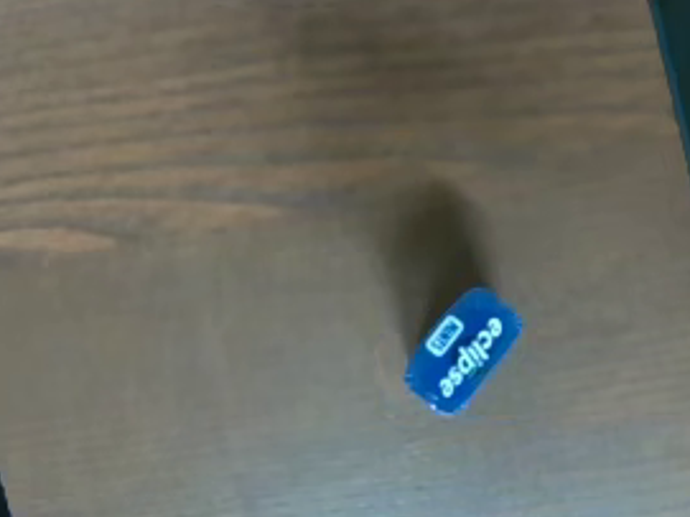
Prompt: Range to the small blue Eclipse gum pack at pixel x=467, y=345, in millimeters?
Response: 257

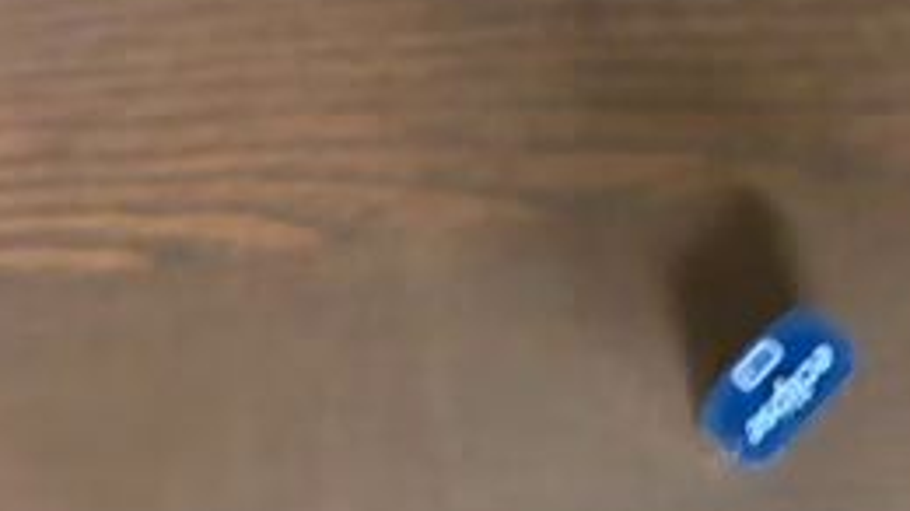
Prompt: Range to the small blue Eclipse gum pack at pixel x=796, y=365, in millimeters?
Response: 273

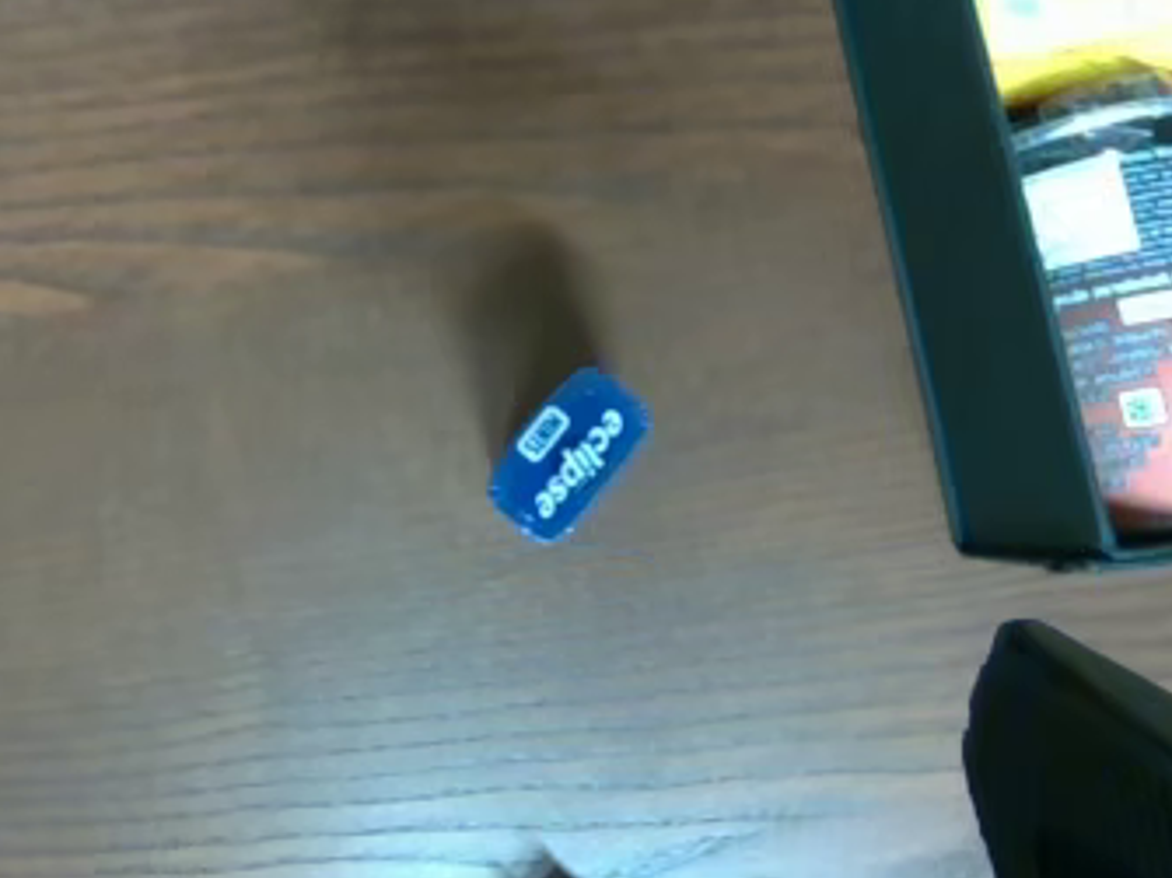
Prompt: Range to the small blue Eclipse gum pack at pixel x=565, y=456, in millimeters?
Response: 255

